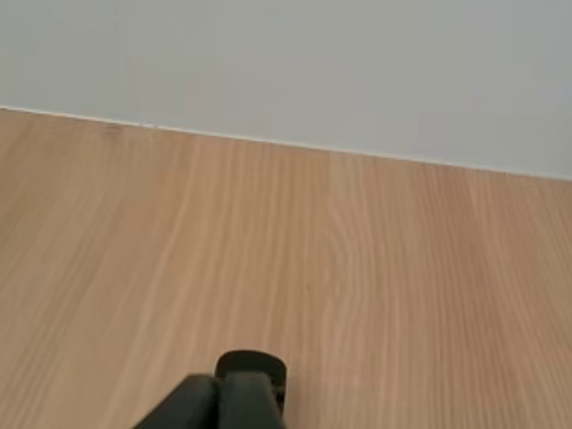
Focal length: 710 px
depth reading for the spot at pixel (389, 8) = 14.9 inches
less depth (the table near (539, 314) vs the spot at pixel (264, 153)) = the table near (539, 314)
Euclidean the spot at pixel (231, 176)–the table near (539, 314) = 7.0 inches
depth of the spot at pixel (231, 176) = 15.7 inches
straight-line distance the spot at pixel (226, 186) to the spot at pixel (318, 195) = 2.0 inches
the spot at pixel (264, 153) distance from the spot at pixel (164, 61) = 3.1 inches
